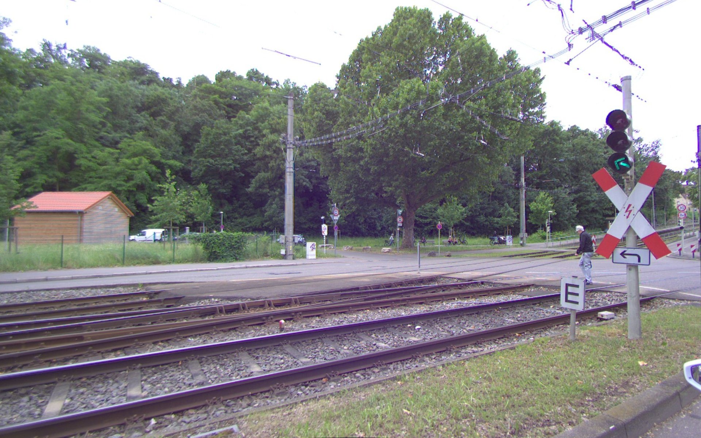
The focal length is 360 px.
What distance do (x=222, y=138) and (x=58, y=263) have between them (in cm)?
3568

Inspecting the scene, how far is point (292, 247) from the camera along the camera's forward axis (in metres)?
27.1

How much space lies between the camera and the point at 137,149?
4925 centimetres

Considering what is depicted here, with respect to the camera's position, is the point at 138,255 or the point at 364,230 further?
the point at 364,230

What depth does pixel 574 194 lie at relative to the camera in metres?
59.7

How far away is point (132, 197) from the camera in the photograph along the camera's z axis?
5485 cm

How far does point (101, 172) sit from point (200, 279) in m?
47.6

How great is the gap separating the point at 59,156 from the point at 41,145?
537 centimetres

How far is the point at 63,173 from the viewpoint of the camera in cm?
4707

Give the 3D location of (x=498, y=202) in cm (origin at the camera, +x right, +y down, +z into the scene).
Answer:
(2375, -309, 5864)

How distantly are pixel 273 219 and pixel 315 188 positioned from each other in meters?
15.9

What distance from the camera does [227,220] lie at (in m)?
51.7

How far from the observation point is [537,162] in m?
61.3

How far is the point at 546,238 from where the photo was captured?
49.1 metres

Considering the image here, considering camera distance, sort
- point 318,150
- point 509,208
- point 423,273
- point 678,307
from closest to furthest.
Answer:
point 678,307, point 423,273, point 318,150, point 509,208

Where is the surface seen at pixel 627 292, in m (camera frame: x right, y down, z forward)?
(7.15, 1.77, 9.36)

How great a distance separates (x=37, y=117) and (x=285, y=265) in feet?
156

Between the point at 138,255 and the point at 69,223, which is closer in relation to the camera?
the point at 138,255

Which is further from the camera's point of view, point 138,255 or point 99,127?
point 99,127

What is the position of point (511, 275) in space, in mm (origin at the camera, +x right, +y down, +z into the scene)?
(5795, 1896, 13130)

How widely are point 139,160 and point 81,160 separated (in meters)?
6.68

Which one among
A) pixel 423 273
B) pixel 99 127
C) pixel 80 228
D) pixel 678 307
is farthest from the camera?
pixel 99 127

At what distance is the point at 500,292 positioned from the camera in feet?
35.1
